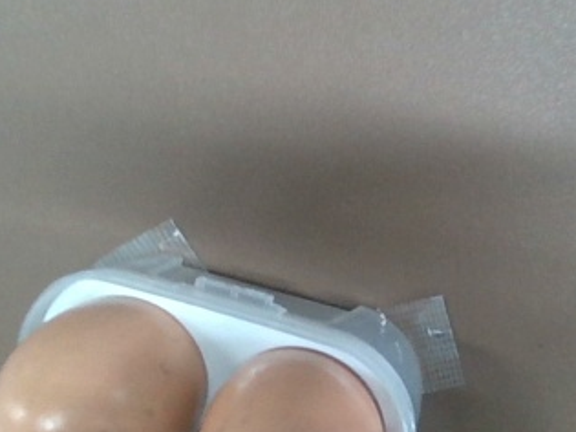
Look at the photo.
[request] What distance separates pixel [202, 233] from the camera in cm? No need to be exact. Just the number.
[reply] 20
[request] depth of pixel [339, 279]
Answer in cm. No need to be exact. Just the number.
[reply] 19
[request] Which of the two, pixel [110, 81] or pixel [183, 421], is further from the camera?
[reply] pixel [110, 81]
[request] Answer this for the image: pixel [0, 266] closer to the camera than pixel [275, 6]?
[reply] no
